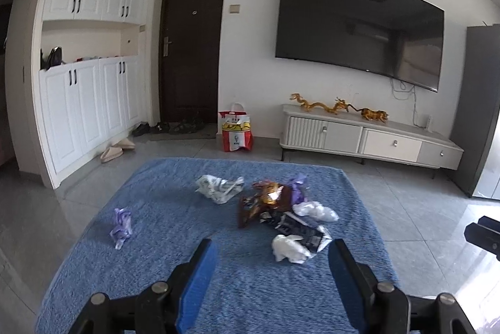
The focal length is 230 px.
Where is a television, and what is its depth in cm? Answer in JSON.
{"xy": [360, 28], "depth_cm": 141.5}
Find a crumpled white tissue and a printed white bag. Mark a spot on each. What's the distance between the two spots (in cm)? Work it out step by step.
Crumpled white tissue: at (289, 248), depth: about 33.2 cm
Printed white bag: at (219, 187), depth: about 46.0 cm
Offset in the image plane: about 16.3 cm
Depth offset = 46.0 - 33.2 = 12.8 cm
Total distance = sqrt(offset in the image plane^2 + depth offset^2) = sqrt(16.3^2 + 12.8^2) = 20.7 cm
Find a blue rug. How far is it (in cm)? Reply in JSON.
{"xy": [166, 266], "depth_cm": 30.6}
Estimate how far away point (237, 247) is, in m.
0.363
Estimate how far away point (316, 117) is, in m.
1.607
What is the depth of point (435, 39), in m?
1.330
